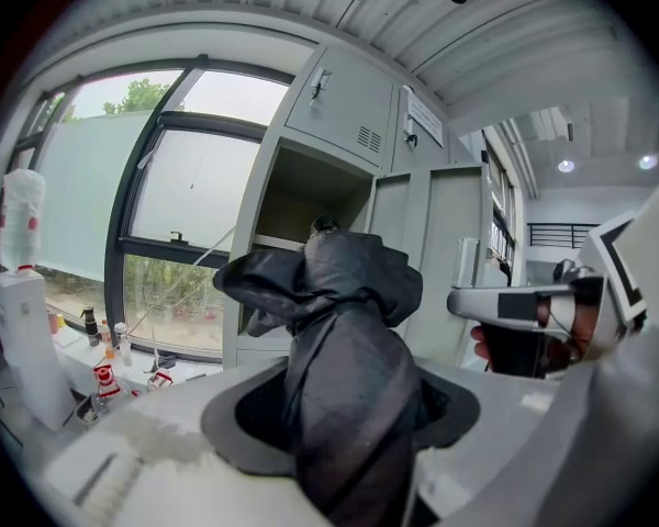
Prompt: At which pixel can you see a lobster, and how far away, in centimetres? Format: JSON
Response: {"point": null, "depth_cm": null}

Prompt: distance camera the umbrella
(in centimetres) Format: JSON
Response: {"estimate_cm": 7.0}

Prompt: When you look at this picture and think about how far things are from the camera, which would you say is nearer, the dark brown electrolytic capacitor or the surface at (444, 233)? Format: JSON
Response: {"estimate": null}

